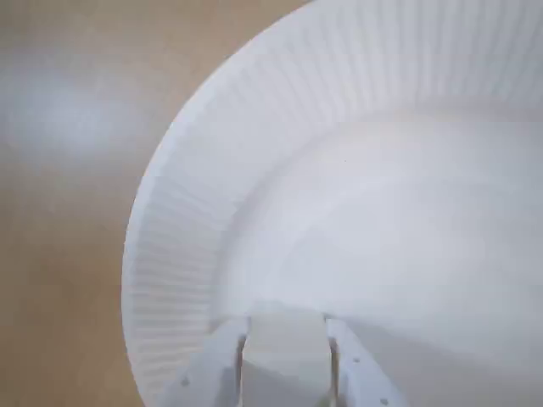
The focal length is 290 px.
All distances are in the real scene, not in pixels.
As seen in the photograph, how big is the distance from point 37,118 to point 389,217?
0.529 ft

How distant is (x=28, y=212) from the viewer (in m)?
0.148

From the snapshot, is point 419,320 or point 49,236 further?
point 49,236

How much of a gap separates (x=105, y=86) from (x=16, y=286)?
0.369 ft

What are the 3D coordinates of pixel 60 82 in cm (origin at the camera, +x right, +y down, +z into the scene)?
(-8.7, -6.5, 13.6)

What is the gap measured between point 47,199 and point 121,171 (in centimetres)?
4.3

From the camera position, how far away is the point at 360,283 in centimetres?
10.4

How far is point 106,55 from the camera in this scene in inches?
5.13

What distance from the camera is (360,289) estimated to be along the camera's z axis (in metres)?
0.104

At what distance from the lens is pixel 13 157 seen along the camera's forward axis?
147 mm

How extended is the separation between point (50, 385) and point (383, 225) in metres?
0.183

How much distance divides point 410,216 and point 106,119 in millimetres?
131

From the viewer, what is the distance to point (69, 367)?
0.152m

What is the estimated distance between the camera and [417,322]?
10.0 cm

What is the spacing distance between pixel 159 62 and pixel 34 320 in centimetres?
14.3

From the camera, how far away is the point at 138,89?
12.9 cm

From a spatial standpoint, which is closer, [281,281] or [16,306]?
[281,281]

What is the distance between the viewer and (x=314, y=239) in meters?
0.106

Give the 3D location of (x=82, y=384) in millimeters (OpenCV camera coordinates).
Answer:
(-85, 83, 152)

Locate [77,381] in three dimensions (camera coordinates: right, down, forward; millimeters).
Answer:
(-88, 82, 152)

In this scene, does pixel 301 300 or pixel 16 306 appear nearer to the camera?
pixel 301 300
